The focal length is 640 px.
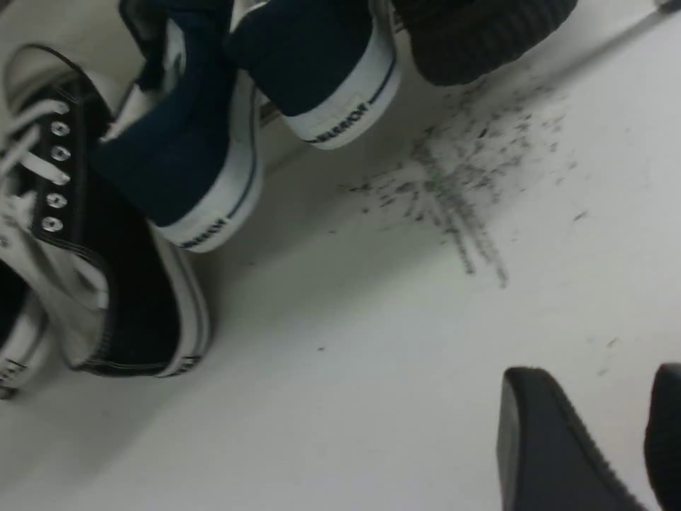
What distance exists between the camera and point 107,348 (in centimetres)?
40.8

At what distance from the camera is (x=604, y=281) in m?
0.273

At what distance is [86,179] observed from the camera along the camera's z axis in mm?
425

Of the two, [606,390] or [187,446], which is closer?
[606,390]

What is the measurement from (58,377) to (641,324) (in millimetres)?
479

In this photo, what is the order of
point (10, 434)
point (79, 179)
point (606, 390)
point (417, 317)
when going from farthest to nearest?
point (10, 434) > point (79, 179) > point (417, 317) > point (606, 390)

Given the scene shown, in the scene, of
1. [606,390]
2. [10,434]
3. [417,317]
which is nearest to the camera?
[606,390]

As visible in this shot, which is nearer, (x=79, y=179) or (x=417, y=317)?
(x=417, y=317)

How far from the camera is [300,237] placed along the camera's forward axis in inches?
17.05

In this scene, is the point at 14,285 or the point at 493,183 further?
the point at 14,285

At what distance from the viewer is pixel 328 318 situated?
376mm

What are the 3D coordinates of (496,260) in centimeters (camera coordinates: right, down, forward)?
(7.6, 0.3, 31.5)

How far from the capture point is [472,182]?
35.4cm

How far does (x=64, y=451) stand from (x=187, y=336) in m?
0.161

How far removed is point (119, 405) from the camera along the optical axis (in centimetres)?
47.7

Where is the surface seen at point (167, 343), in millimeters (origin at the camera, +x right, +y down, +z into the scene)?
(-119, 60, 439)

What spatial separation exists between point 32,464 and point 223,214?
31.6 cm

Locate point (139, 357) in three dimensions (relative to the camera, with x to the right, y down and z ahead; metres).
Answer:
(-0.133, 0.067, 0.424)

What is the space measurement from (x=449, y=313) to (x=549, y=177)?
8.4 centimetres

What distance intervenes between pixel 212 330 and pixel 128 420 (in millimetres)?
93

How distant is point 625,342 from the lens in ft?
0.831

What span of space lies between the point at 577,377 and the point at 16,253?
1.151 feet

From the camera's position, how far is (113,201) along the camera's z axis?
44.0 cm
